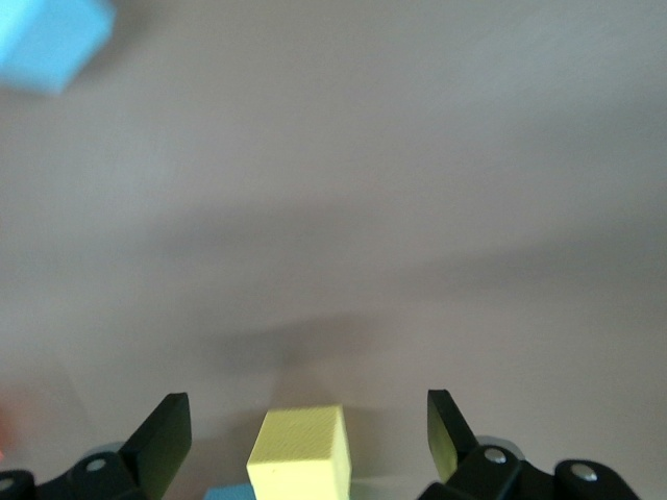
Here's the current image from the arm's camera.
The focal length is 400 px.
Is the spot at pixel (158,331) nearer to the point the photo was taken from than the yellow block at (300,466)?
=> Nope
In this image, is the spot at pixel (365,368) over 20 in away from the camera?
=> Nope
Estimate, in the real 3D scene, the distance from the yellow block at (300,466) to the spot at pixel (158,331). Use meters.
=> 0.151 m or so.
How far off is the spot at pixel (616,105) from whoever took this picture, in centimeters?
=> 25.1 cm.
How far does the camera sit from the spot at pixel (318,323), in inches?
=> About 12.0 in.
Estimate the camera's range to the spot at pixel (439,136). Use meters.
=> 0.265 m or so.
